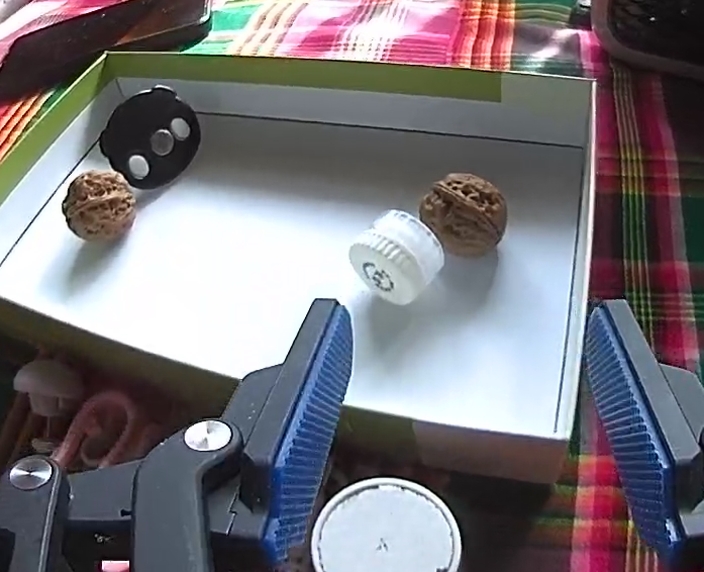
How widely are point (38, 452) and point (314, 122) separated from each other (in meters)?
0.184

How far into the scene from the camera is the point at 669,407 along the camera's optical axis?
8.4 centimetres

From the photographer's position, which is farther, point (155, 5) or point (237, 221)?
point (155, 5)

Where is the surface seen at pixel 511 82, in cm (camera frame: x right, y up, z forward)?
(6.2, 7.9, 22.7)

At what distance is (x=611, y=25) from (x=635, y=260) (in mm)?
125

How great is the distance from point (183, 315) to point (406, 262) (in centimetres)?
8.7

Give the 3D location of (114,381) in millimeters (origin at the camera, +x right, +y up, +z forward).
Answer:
(-82, -35, 203)

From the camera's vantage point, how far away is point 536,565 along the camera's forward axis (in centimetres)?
15.4

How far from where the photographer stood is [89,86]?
0.283 meters

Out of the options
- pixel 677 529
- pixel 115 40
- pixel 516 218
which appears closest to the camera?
pixel 677 529

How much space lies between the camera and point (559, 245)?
214 mm

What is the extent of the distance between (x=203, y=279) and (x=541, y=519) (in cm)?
14.5

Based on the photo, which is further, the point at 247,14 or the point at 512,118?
the point at 247,14

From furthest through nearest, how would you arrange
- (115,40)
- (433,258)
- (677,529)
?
(115,40) → (433,258) → (677,529)

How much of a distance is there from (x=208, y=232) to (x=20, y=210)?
0.097 meters

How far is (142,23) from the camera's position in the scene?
1.177 feet

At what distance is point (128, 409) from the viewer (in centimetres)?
18.3

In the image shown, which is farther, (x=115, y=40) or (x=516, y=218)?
(x=115, y=40)

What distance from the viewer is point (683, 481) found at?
2.84 inches

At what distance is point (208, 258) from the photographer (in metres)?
0.239

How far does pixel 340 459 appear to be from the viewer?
0.576 feet

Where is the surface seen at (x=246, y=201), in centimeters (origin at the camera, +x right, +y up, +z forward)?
(-4.4, 3.4, 25.5)

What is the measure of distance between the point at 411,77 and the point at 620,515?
0.595 feet
